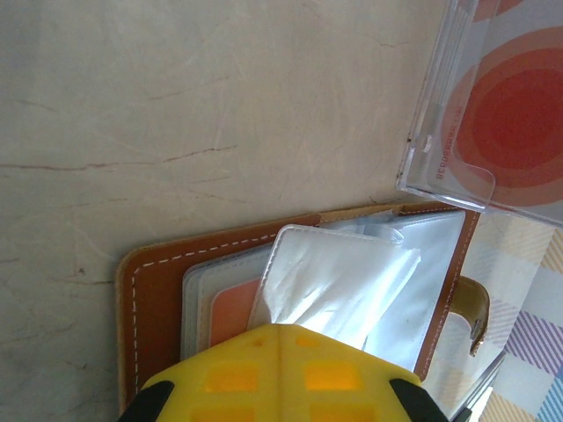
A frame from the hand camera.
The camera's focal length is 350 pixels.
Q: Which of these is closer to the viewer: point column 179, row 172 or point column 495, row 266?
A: Point column 179, row 172
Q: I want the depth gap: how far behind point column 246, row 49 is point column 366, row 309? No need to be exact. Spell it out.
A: Four centimetres
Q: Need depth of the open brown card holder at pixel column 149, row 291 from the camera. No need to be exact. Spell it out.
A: Seven centimetres
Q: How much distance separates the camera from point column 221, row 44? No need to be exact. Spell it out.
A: Seven centimetres
